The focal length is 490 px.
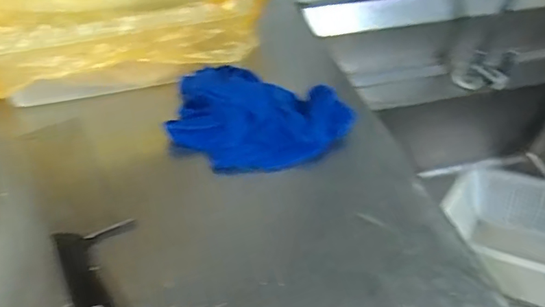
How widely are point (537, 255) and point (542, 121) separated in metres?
0.36

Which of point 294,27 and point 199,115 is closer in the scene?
point 199,115

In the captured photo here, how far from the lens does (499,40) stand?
877mm

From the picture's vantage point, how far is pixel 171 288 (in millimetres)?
436

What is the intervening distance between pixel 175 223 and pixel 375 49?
0.68 m

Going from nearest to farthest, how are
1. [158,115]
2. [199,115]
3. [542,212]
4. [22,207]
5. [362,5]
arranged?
[22,207], [199,115], [158,115], [542,212], [362,5]

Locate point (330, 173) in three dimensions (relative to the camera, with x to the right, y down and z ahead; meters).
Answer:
(0.062, 0.022, 0.556)

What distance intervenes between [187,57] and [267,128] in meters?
0.14

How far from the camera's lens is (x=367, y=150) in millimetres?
571

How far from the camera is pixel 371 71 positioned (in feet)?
3.42

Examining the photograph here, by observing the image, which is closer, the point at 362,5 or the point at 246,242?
the point at 246,242

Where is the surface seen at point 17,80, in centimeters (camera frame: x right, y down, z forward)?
(-29.2, -8.4, 53.9)

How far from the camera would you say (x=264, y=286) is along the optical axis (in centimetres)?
46.0

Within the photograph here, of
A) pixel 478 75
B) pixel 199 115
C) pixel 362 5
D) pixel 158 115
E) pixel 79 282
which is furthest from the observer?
pixel 362 5

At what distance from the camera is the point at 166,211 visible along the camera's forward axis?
0.49 m

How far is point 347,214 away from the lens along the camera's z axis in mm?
529

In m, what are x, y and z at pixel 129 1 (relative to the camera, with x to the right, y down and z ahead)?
(-0.204, -0.216, 0.686)

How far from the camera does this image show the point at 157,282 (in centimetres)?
43.8

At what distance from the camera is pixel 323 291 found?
463 millimetres

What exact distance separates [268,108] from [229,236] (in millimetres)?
155

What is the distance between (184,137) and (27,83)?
0.625 feet

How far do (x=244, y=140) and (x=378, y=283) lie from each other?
204 millimetres

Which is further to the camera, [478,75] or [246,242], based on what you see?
[478,75]
